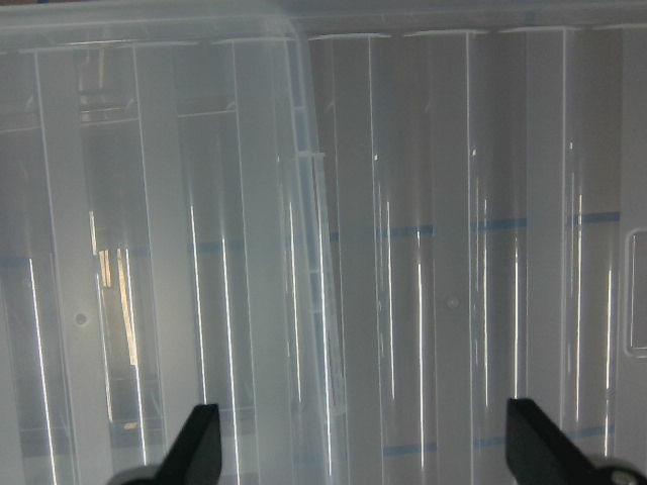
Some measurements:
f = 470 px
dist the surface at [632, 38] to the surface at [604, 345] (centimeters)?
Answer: 32.4 centimetres.
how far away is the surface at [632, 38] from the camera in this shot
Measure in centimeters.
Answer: 47.5 centimetres.
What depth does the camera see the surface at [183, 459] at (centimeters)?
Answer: 11.4 centimetres.
